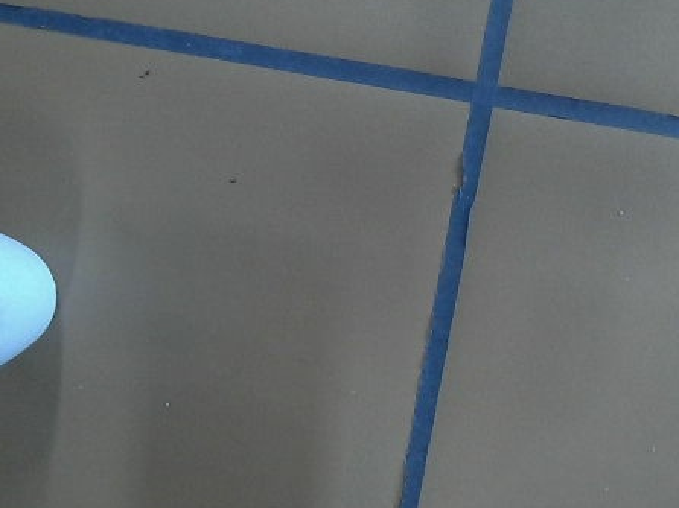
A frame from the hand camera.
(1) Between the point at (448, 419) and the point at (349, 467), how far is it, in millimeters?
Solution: about 53mm
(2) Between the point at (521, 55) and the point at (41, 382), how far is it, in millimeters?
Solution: about 278mm
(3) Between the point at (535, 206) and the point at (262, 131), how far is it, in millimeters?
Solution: about 133mm
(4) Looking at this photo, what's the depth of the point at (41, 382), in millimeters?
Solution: about 352mm
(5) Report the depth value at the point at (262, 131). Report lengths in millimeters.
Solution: about 340mm
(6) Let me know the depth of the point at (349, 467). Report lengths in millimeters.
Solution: about 336mm
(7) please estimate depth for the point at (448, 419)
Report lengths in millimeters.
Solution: about 331mm
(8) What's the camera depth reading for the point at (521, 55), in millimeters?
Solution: about 327mm
